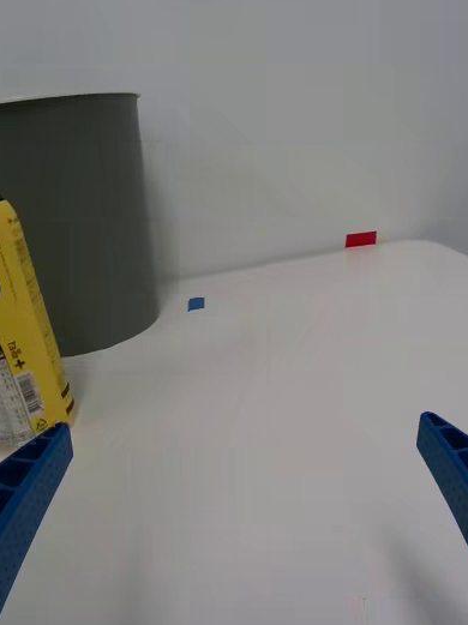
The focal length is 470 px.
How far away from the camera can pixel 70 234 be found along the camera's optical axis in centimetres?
41.1

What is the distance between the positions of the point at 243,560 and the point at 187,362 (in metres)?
0.209

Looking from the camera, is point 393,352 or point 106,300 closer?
point 393,352

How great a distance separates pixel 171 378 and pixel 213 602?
0.663ft

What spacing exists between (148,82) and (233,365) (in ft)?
1.177

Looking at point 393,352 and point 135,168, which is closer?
point 393,352

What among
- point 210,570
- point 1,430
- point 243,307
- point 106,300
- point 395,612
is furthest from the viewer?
point 243,307

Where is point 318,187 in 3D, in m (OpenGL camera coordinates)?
(0.113, 0.166, -0.618)

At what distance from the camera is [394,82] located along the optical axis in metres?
0.576

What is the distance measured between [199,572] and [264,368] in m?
0.182

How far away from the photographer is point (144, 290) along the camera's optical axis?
486 mm

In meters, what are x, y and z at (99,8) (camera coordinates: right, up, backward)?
(-0.149, 0.335, -0.506)

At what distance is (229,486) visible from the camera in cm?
26.6

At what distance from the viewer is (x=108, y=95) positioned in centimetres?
39.7

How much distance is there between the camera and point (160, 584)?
8.52 inches

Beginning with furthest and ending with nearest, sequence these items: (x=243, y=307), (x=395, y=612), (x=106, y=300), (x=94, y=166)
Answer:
(x=243, y=307) > (x=106, y=300) > (x=94, y=166) > (x=395, y=612)

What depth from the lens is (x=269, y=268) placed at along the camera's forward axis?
2.055ft

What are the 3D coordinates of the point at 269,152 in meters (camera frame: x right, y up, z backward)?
(0.045, 0.204, -0.591)

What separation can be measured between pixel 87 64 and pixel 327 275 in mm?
369

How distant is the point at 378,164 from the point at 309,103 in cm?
12.6

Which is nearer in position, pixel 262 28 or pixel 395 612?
pixel 395 612

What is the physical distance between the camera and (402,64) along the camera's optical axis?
22.39 inches

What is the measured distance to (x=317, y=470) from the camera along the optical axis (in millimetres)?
267
